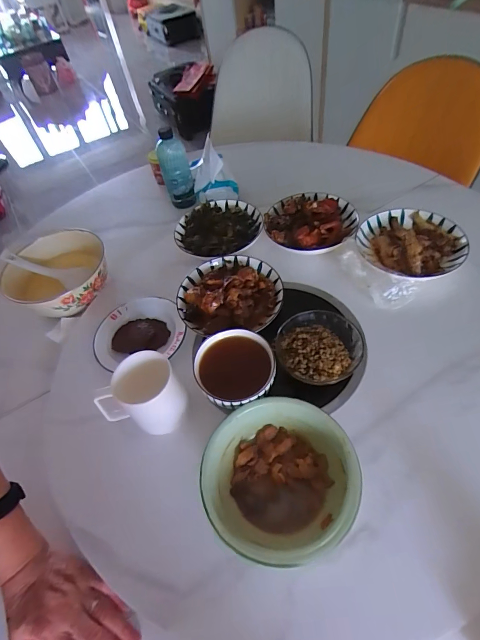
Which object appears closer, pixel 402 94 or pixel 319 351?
pixel 319 351

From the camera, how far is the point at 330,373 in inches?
19.06

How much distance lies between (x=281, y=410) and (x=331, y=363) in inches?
3.89

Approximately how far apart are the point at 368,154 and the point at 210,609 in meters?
1.07

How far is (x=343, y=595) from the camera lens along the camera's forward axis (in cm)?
36.9

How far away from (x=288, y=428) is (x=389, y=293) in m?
0.28

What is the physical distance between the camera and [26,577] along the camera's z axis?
408mm

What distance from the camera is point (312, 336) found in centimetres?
51.3

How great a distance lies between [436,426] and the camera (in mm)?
464

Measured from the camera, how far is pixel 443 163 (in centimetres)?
125.3

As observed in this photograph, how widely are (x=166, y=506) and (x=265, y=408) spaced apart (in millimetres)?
242

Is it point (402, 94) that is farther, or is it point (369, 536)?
point (402, 94)

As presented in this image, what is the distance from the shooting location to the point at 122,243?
86.3cm

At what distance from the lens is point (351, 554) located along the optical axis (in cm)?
39.1

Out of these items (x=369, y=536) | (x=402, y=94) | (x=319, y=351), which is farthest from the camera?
(x=402, y=94)

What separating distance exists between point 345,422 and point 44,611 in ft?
1.34

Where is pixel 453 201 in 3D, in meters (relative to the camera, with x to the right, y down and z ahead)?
(0.508, -0.280, 0.838)

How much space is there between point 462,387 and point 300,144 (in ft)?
2.71

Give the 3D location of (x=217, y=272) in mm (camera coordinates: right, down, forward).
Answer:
(-41, -86, 642)

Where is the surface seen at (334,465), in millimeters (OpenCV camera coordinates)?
(117, 181, 438)

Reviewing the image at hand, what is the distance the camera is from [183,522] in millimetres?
528

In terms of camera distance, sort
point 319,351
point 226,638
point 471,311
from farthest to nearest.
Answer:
point 471,311, point 319,351, point 226,638

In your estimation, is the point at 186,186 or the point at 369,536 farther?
the point at 186,186
